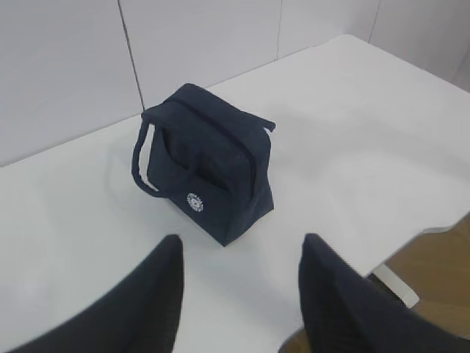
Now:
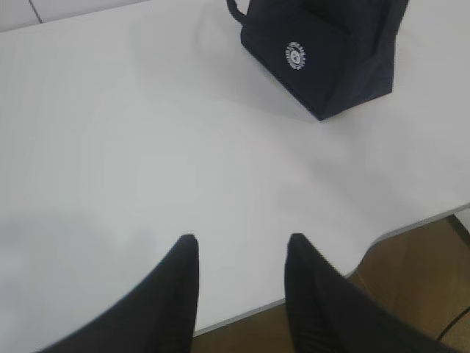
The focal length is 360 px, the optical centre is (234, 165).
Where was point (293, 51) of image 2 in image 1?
[192, 199]
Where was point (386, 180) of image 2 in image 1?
[282, 290]
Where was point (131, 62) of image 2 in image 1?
[50, 219]
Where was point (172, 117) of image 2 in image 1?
[98, 270]
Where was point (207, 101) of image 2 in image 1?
[128, 246]
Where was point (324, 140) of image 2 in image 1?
[231, 264]
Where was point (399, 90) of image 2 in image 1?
[280, 206]
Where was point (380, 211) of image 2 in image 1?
[281, 320]
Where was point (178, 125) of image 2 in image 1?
[105, 277]
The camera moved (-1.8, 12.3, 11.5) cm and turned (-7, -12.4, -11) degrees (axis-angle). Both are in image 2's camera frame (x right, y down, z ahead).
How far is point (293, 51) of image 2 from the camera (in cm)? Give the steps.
Match in image 1: (192, 199)
Lens distortion: small
Without the rotation = (192, 199) rotated by (7, 12.4, 11) degrees = (268, 154)
Disparity in y = 154 - 51 = 103 px
Pixels from centre = 154 - 165 = -11 px
Depth = (focal length · move down - pixels from centre · move ahead) / disparity = (360 · 12.3 - (-11) · 11.5) / 103 = (4428 - (-126.5)) / 103 = 4554.5 / 103 = 44.2 cm
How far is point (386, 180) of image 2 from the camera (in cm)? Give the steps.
Match in image 1: (282, 290)
Lens distortion: small
Without the rotation = (282, 290) rotated by (7, 12.4, 11) degrees = (340, 261)
Disparity in y = 261 - 180 = 81 px
Pixels from centre = 261 - 165 = 96 px
Depth = (focal length · move down - pixels from centre · move ahead) / disparity = (360 · 12.3 - 96 · 11.5) / 81 = (4428 - 1104) / 81 = 3324 / 81 = 41.0 cm
